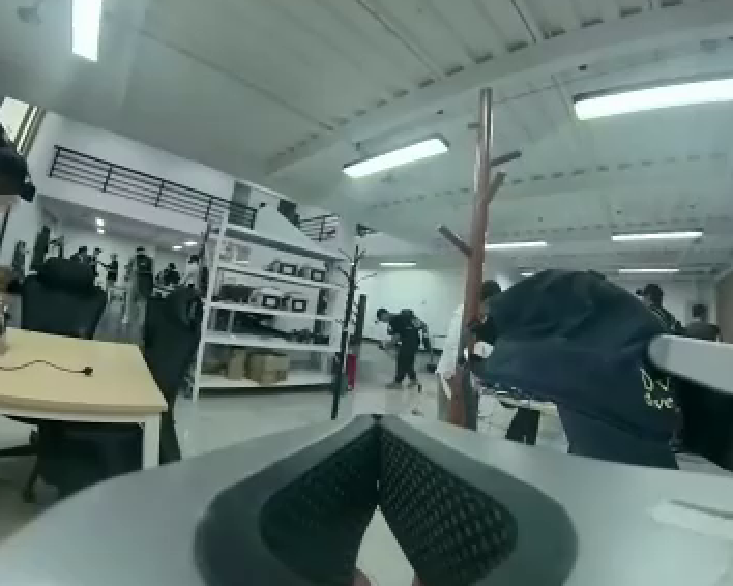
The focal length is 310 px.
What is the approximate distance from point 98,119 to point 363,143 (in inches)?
118.74

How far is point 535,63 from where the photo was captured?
1437 millimetres

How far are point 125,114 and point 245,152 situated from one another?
147.3cm

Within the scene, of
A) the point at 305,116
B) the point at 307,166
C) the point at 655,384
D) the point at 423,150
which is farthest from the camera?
the point at 307,166

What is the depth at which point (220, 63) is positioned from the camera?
1.965 meters

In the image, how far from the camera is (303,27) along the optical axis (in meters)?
1.599

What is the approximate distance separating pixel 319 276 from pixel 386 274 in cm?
215.9

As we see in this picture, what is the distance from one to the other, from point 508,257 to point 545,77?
378.9cm

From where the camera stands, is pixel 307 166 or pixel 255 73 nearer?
pixel 255 73

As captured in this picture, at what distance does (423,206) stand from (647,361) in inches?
178.54

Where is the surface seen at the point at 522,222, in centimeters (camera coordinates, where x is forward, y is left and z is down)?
(469.6, -256.0, -112.8)

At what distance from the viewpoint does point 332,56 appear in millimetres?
1862

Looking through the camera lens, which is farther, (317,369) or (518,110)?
(317,369)

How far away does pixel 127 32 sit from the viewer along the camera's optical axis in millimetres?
1406

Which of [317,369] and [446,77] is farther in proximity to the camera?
[317,369]

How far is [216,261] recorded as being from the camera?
9.762 feet

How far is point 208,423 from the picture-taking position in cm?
246.8

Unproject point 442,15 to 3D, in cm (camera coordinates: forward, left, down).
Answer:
(138.4, -43.3, -159.8)

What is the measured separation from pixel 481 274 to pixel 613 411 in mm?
437

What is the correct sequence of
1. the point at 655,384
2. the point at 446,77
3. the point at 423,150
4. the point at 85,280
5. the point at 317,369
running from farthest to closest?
the point at 317,369, the point at 423,150, the point at 446,77, the point at 85,280, the point at 655,384

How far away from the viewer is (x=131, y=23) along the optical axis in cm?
132.0

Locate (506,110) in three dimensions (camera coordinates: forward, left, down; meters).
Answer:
(2.155, -1.135, -1.467)

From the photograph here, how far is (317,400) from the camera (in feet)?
11.970
